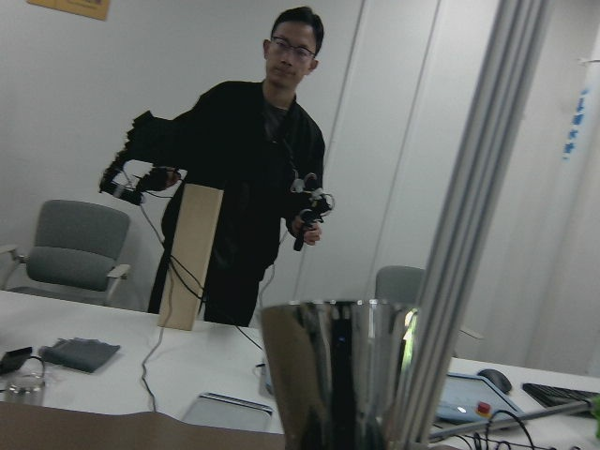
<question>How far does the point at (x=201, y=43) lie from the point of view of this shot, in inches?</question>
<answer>92.2 in</answer>
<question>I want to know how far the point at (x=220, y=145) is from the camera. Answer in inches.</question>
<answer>45.4 in</answer>
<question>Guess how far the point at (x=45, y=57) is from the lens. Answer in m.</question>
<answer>2.242 m</answer>
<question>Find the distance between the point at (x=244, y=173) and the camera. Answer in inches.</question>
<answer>46.2 in</answer>
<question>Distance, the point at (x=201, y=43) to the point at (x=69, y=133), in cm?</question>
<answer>84.4 cm</answer>
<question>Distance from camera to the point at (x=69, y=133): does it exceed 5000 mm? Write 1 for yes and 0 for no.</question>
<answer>0</answer>
